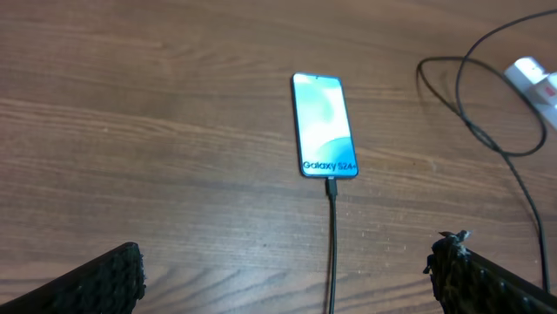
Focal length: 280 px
[INFO] larger camera distance point column 418, row 30 or point column 435, row 289: Point column 418, row 30.
[INFO] point column 377, row 232 camera distance: 33 centimetres.
[INFO] estimated depth of point column 435, row 194: 38 centimetres.
[INFO] point column 103, row 160 camera range: 30 centimetres.
[INFO] point column 338, row 208 z-depth: 34 centimetres.
